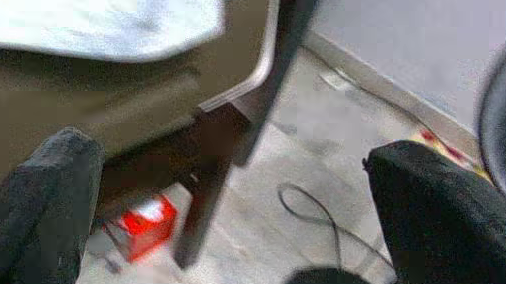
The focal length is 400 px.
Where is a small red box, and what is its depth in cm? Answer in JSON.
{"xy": [146, 224], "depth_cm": 80.4}
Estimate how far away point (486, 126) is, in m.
0.38
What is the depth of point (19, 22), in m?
0.23
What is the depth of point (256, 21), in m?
0.42
